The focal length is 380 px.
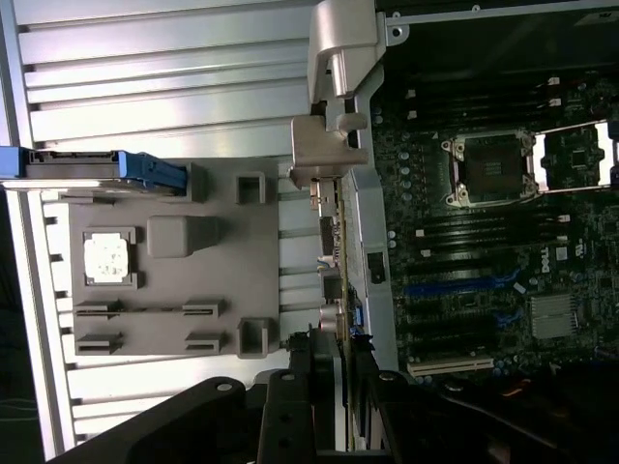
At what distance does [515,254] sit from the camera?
0.392 metres

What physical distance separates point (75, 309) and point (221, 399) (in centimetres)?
35.2

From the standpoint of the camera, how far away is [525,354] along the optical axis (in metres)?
0.399

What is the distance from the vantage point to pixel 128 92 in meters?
0.396

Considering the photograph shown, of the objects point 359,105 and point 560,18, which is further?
point 560,18

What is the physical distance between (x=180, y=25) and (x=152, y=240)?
26.0 cm

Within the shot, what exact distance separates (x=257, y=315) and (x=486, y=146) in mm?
293

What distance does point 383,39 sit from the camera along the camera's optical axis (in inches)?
9.21

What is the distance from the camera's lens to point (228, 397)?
0.096 meters

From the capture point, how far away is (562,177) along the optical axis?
39.0 cm

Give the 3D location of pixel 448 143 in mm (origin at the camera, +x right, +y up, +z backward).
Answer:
(141, 94, -383)

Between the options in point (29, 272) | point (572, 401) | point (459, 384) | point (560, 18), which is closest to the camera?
point (459, 384)

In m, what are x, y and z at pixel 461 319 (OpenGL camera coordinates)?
(0.160, -0.086, -0.395)

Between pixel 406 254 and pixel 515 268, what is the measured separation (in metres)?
0.115

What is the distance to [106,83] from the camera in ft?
1.297

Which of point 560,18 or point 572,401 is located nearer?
point 560,18

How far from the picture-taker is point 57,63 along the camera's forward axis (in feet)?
1.294

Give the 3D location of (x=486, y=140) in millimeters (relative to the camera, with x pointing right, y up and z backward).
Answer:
(181, 98, -384)

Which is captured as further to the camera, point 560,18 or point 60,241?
point 60,241

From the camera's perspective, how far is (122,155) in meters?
0.236

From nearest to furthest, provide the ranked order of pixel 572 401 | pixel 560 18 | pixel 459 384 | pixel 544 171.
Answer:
1. pixel 459 384
2. pixel 560 18
3. pixel 572 401
4. pixel 544 171

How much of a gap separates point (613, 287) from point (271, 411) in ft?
1.487

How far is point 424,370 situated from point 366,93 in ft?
0.913
